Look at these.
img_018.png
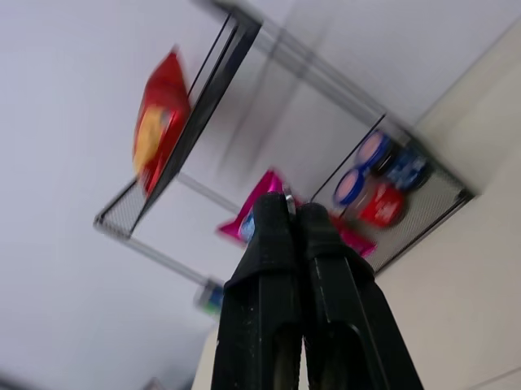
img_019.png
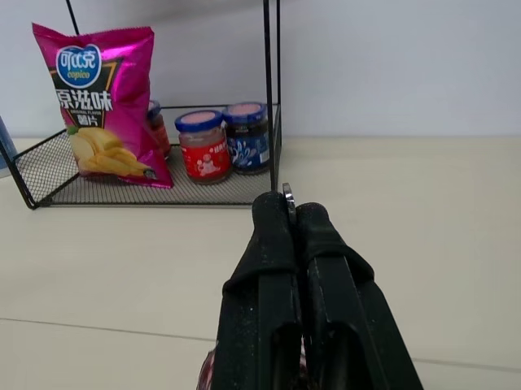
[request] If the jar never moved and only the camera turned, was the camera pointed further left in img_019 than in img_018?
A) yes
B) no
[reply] B)
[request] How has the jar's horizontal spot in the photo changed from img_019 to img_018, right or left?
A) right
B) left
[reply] A)
